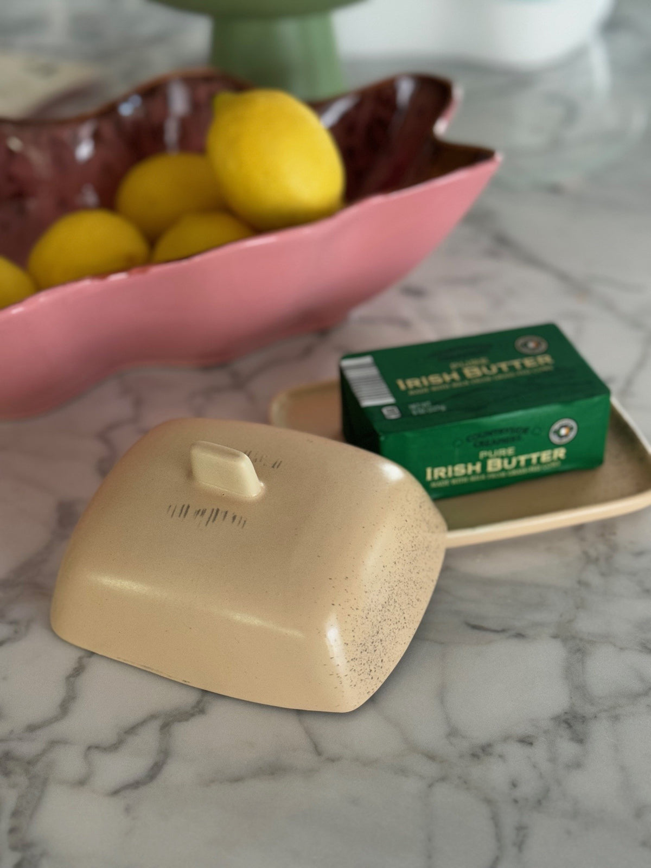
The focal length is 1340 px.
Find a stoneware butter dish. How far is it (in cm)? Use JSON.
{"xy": [253, 565], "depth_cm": 51.5}
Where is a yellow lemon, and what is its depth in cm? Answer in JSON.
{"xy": [274, 159], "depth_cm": 65.7}
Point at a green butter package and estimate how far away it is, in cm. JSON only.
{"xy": [478, 409], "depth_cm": 58.0}
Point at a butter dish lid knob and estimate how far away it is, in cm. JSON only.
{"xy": [224, 468], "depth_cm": 53.2}
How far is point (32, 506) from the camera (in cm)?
63.6
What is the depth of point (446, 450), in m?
0.582
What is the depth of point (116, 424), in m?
0.688
